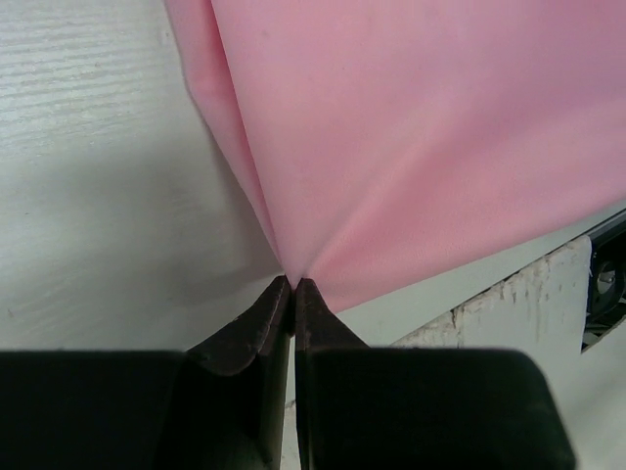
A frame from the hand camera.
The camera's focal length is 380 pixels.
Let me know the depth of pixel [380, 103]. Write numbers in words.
seventeen centimetres
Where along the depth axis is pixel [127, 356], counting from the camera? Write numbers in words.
three centimetres
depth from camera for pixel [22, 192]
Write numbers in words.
thirteen centimetres
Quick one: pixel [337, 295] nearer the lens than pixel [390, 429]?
nope
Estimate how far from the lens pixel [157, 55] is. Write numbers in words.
fourteen centimetres
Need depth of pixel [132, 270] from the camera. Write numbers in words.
fifteen centimetres
